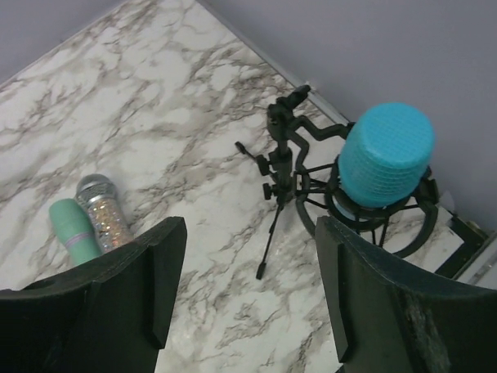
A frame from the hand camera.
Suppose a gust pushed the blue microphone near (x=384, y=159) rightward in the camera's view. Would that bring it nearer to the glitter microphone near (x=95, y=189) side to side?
no
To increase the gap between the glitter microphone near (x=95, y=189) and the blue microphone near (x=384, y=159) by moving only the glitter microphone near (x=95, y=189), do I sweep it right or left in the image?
left
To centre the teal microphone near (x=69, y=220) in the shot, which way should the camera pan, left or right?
left
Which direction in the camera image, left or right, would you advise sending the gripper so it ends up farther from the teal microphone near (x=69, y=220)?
right
